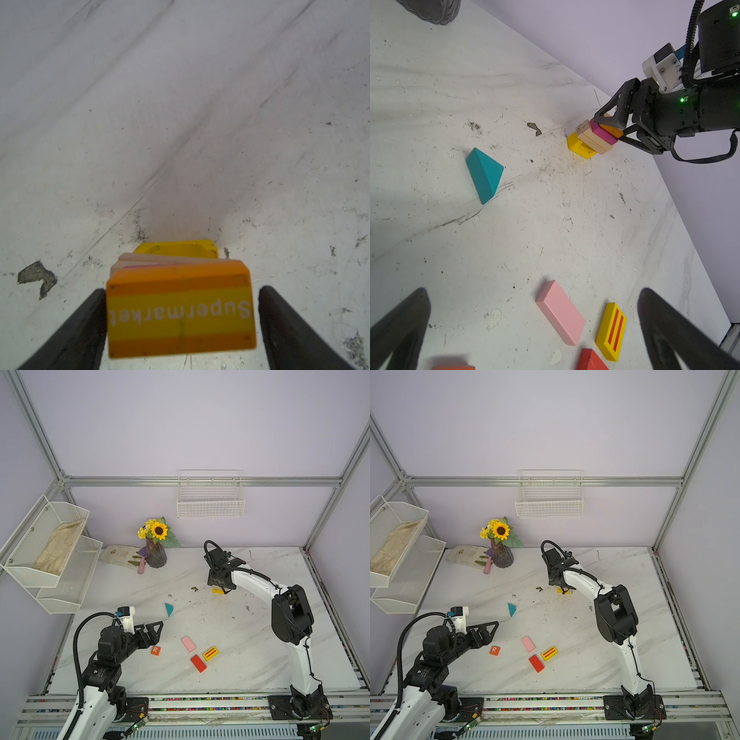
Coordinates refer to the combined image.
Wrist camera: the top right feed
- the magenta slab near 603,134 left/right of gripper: Right.
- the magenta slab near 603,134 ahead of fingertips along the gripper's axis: 32.1 cm.
